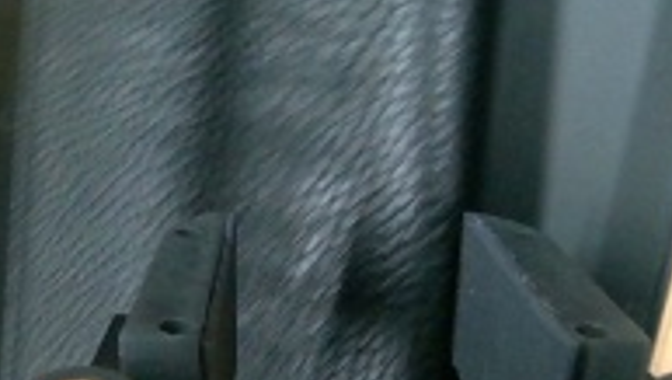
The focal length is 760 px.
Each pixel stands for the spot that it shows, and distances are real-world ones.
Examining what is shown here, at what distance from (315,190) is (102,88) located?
68 millimetres

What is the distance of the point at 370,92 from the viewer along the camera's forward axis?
0.109 metres

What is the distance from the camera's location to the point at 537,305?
78 millimetres

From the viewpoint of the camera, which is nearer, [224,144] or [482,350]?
[482,350]

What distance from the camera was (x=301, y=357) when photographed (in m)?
0.118

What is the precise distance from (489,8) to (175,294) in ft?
0.194

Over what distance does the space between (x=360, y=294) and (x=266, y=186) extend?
0.026m

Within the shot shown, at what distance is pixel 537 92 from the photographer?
10.8 cm

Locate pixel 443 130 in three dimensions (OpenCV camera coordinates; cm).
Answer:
(1.4, -0.8, 10.3)

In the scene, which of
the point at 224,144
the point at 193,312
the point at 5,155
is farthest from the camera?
the point at 5,155

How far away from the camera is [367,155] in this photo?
4.24 inches

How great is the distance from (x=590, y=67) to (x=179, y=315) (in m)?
0.084

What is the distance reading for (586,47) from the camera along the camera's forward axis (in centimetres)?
12.9

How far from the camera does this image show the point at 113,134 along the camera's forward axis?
0.154 meters

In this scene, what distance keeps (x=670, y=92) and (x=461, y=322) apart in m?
0.054

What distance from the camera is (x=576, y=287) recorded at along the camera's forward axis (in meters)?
0.082

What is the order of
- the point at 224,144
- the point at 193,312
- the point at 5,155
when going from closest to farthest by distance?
the point at 193,312, the point at 224,144, the point at 5,155

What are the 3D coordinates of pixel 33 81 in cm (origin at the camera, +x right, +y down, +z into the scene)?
(-7.3, -2.6, 17.8)

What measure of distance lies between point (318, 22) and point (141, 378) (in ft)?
0.213

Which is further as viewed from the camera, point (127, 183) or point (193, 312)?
point (127, 183)

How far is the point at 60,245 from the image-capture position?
0.169m

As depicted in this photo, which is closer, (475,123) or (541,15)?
(475,123)

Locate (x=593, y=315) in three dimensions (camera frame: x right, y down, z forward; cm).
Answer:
(2.5, 1.2, 7.6)
